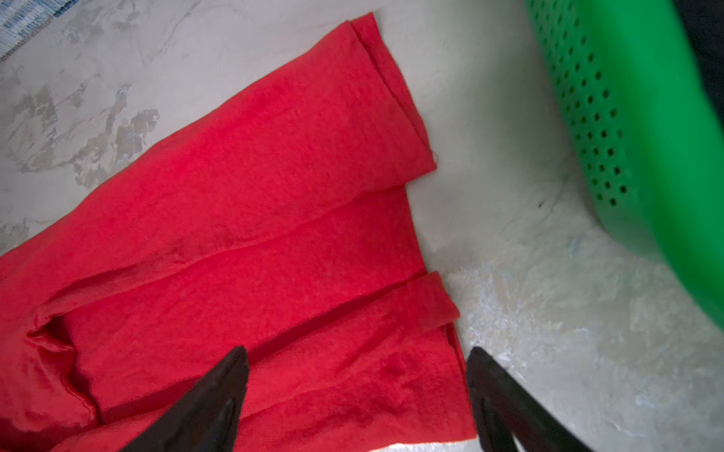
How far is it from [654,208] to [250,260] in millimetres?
215

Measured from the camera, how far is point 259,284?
0.633ft

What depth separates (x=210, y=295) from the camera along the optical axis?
0.670ft

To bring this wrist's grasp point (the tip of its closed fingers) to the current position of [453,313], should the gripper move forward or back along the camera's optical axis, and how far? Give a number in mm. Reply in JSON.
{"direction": "forward", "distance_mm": 55}

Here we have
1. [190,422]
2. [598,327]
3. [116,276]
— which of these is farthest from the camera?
[116,276]

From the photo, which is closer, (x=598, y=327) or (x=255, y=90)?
(x=598, y=327)

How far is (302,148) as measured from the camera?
19.1cm

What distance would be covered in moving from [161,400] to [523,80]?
1.136ft

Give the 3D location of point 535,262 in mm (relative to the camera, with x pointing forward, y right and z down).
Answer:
(144, 101, 21)

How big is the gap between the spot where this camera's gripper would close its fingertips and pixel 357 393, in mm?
89

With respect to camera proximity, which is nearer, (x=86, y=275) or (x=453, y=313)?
(x=453, y=313)

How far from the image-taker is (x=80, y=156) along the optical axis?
0.27 metres

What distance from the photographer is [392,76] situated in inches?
7.04

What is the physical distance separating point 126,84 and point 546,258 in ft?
1.30

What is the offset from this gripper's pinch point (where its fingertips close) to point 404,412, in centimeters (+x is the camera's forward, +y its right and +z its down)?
(6.2, 3.0, 5.8)

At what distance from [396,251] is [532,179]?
3.48 inches

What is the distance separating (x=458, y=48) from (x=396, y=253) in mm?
133

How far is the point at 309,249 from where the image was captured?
0.604ft

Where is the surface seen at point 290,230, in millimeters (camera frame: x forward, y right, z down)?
(188, -49, 4)

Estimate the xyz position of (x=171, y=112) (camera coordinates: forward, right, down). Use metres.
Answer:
(0.240, -0.176, -0.099)

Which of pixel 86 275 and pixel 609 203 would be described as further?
pixel 86 275

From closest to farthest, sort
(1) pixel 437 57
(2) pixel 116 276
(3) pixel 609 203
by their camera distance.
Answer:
(3) pixel 609 203
(1) pixel 437 57
(2) pixel 116 276

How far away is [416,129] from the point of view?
0.17 metres

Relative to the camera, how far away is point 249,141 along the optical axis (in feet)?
0.67

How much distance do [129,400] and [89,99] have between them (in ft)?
0.97

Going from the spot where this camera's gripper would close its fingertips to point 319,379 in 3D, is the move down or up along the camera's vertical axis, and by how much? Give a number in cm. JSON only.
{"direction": "down", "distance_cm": 4.8}

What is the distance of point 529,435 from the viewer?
0.06 meters
